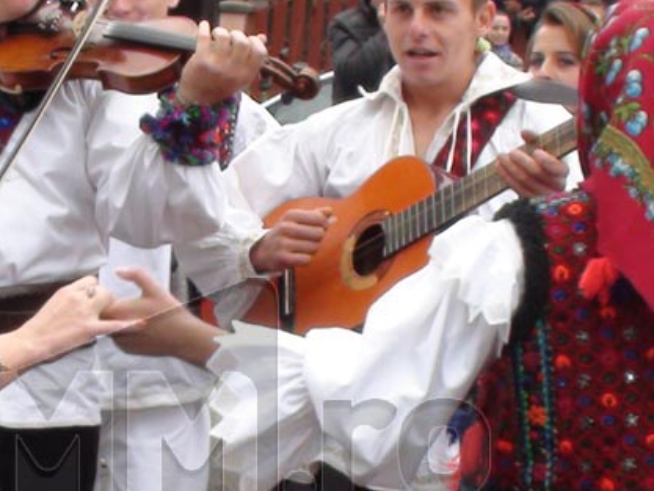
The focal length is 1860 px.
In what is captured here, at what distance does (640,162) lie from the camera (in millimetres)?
2603

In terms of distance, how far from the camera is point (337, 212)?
13.0ft

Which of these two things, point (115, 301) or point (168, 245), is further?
point (168, 245)

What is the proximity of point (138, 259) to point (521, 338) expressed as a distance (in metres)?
1.94

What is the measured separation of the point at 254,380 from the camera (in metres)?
2.74

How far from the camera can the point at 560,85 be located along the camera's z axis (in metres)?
3.82

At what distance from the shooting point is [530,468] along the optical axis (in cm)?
268

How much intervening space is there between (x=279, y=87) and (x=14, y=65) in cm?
64

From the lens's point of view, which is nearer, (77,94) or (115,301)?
(115,301)

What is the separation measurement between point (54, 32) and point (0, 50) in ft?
0.36

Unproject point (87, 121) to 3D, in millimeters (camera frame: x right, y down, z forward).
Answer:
(-468, -241, 3632)

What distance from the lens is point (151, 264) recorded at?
4.45 m

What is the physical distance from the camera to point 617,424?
2639 millimetres

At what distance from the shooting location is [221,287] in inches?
150

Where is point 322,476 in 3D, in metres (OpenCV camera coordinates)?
(-0.01, 0.45, 3.62)

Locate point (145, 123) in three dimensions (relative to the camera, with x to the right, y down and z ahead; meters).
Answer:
(-0.34, -0.23, 3.53)

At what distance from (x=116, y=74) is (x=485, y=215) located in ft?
2.53

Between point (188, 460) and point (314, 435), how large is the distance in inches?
72.9

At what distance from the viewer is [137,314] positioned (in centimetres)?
287

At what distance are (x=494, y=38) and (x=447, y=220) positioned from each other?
5.75 metres
